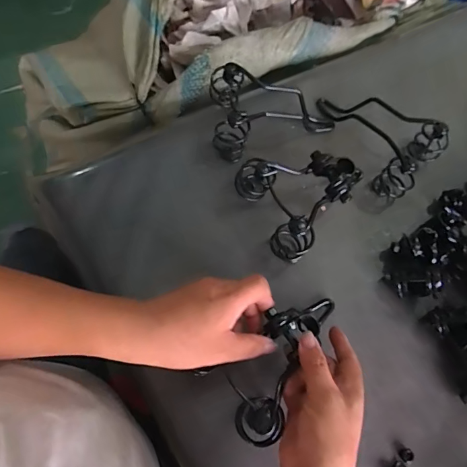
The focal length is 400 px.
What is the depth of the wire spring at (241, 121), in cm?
54.3
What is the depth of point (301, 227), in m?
0.465
